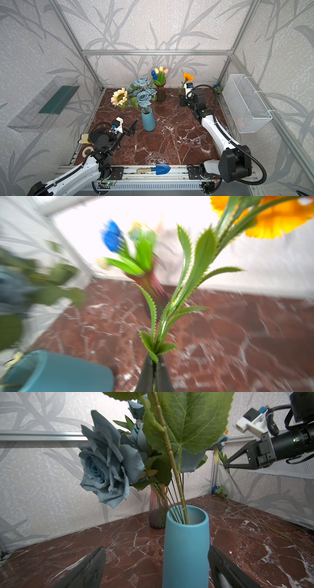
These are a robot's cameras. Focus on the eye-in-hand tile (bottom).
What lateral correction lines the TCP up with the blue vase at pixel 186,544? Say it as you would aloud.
Right four centimetres.
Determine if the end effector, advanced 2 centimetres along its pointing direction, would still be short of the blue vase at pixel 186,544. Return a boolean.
True
